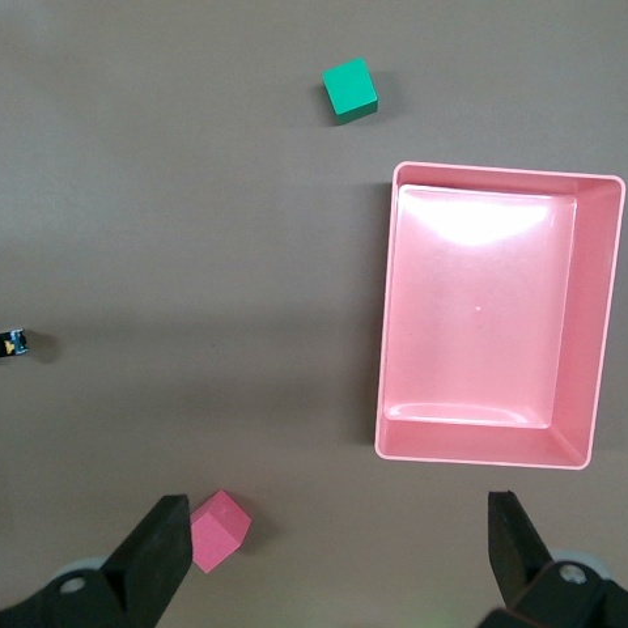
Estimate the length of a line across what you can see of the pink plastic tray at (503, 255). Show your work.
True span ≈ 32.7 cm
Opposite edges: (490, 464), (510, 170)
Apparent span = sqrt((510 - 490)^2 + (464 - 170)^2) = 295 px
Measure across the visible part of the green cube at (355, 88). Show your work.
True span ≈ 5.1 cm
Opposite edges: (329, 98), (372, 83)
Apparent span = sqrt((372 - 329)^2 + (98 - 83)^2) = 46 px
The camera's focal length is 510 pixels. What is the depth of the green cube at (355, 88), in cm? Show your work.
Distance = focal length * true span / apparent span = 510 * 5.1 / 46 = 56.5 cm
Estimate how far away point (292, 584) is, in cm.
70.2
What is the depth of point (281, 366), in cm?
65.7
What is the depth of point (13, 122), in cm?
61.5
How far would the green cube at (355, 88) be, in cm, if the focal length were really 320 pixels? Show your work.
Distance = focal length * true span / apparent span = 320 * 5.1 / 46 = 35.5 cm
